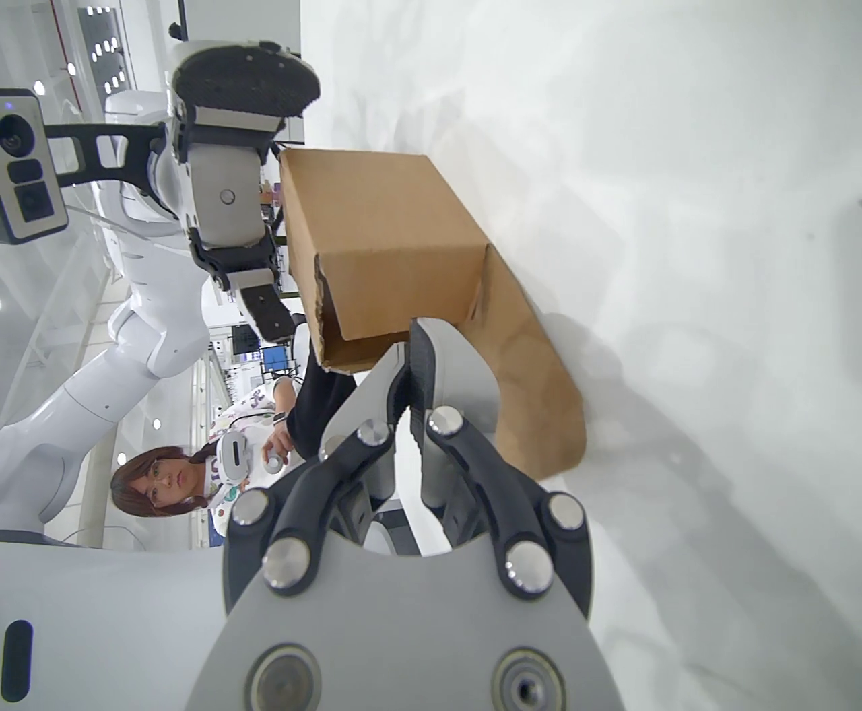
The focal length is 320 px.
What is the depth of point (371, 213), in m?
0.143
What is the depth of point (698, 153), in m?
0.073
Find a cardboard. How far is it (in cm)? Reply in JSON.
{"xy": [384, 248], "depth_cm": 13.1}
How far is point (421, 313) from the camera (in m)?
0.160
